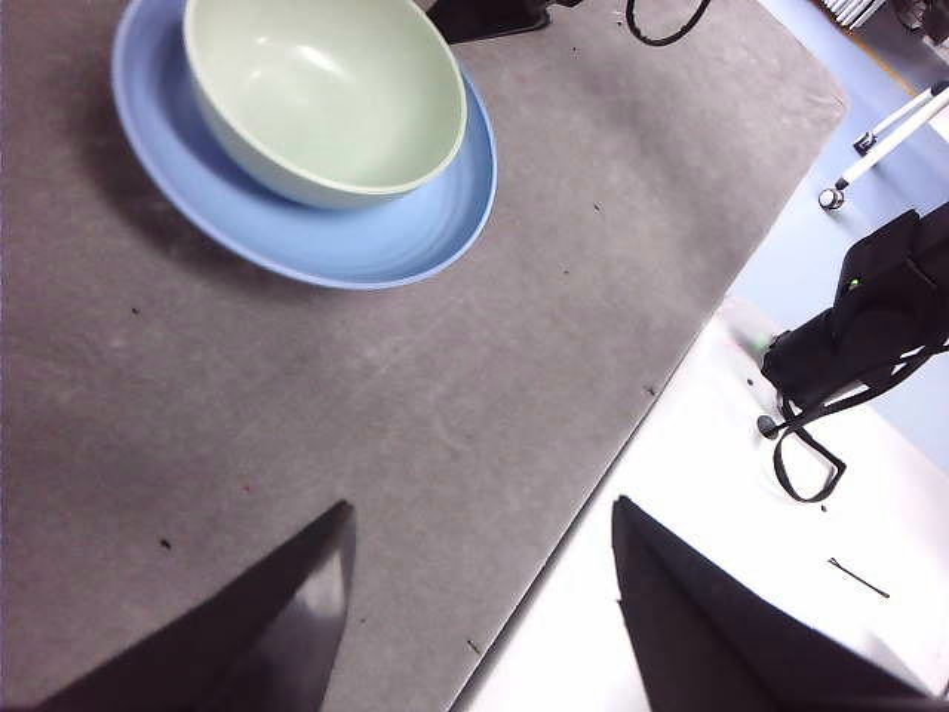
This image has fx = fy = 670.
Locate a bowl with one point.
x=325, y=92
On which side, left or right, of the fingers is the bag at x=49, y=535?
I can't tell, because I don't see any bag.
